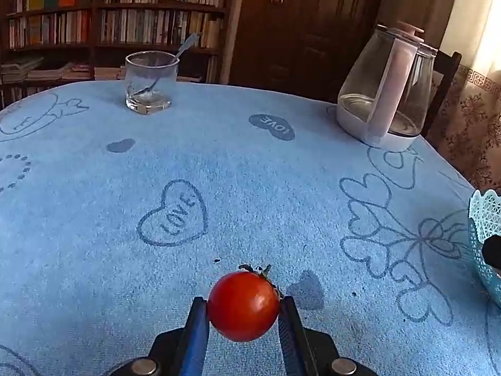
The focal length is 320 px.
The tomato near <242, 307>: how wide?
Approx. 1.0 inches.
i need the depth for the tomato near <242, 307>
Approx. 4.3 inches.
